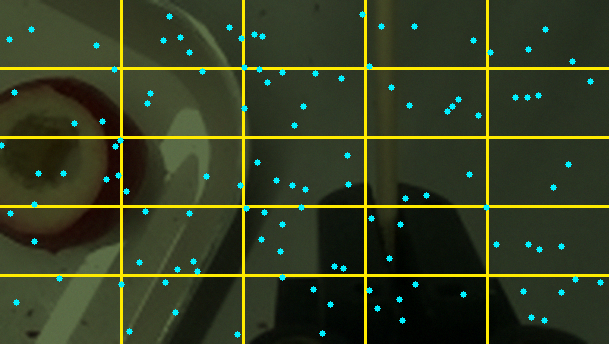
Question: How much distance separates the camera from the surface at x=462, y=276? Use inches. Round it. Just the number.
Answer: 3

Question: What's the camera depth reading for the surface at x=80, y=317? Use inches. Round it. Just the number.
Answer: 5

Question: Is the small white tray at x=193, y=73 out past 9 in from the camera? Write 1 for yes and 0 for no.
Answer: 0

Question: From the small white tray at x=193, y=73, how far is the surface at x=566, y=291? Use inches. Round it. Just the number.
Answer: 3

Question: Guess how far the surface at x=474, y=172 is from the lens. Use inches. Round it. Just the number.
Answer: 6

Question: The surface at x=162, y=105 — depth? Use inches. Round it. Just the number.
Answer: 5

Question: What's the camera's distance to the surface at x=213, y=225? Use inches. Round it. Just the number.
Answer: 5

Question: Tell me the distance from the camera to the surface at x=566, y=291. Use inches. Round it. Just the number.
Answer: 5

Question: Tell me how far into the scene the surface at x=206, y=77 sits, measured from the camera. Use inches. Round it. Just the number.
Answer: 5

